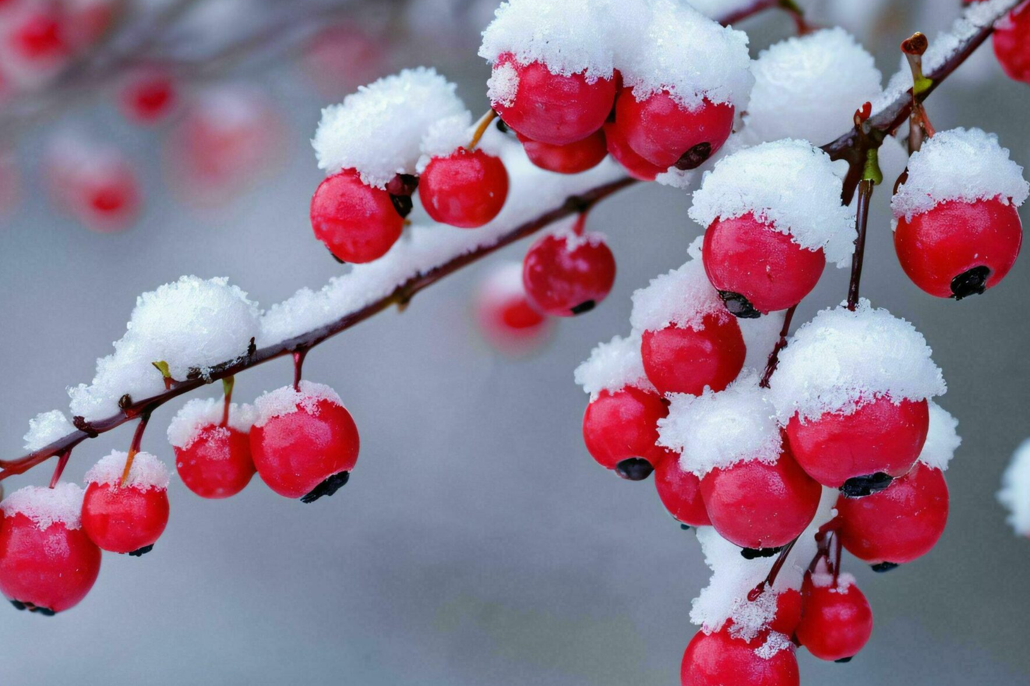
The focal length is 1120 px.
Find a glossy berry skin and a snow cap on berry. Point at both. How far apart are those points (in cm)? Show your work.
Glossy berry skin: pixel (860, 441), depth ≈ 7.1 cm
Snow cap on berry: pixel (852, 363), depth ≈ 7.2 cm
Gap across the image ≈ 0.5 cm
Depth gap = 7.2 - 7.1 = 0.1 cm
Distance = √(gap across the image² + depth gap²) = √(0.5² + 0.1²) = 0.5 cm
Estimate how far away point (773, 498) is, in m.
0.075
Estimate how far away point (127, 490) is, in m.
0.090
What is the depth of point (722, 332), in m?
0.081
